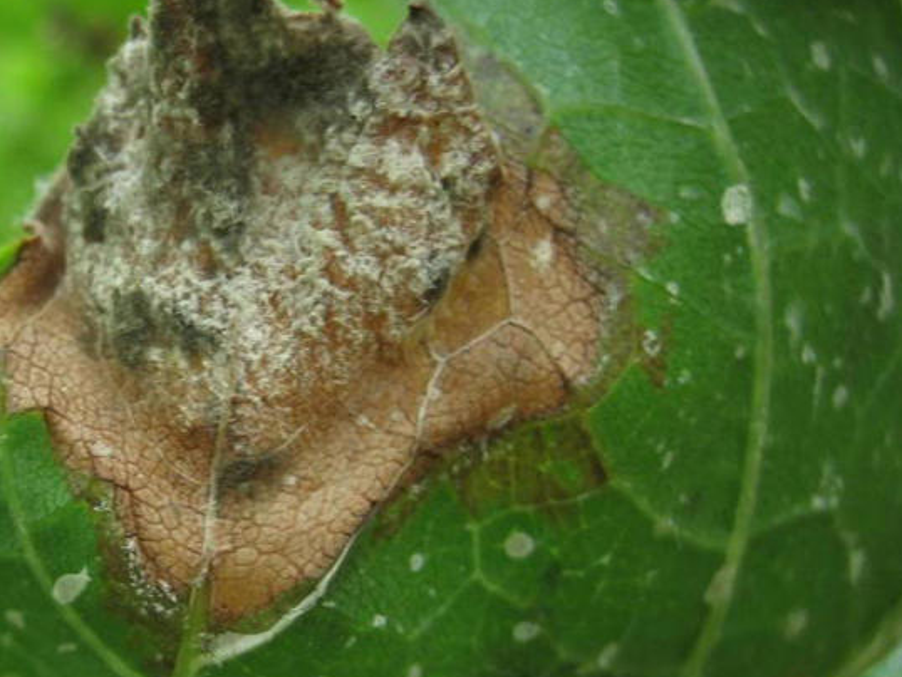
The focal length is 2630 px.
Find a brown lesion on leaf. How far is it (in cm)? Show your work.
Location: (285, 284)
Edges: (129, 540), (441, 22)
Size in pixels = √((441 − 129)² + (540 − 22)²) = 605 px
True size ≈ 2.4 cm
Depth = focal length × true size / size in pixels = 2630 × 2.4 / 605 = 10.4 cm
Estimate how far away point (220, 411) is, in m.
0.102
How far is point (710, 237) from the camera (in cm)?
10.4
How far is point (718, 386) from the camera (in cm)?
10.4
